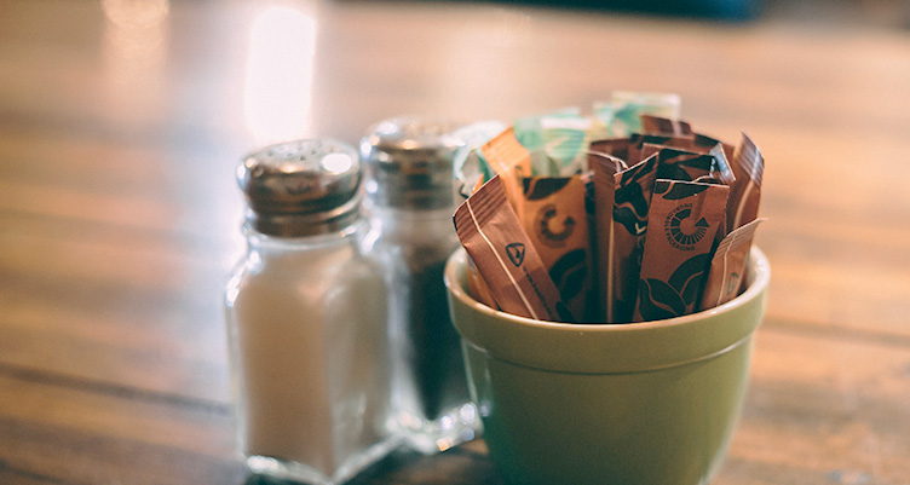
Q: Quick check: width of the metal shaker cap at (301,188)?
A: 3.7 centimetres
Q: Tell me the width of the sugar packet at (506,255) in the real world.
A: 1.7 centimetres
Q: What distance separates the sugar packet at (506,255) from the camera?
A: 38.3 centimetres
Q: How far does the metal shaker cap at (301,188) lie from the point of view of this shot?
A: 40.8 centimetres
